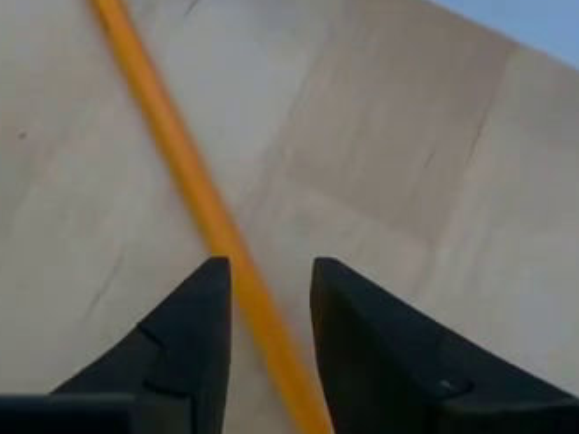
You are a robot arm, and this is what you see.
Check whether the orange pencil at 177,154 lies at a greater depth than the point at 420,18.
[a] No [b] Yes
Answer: a
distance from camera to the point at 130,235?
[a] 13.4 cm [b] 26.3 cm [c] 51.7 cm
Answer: a
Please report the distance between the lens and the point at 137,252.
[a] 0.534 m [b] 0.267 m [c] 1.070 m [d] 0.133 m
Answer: d
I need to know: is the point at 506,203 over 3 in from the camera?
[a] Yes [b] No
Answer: a
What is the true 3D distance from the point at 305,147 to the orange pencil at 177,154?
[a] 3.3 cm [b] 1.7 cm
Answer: a
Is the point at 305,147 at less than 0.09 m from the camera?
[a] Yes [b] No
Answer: b
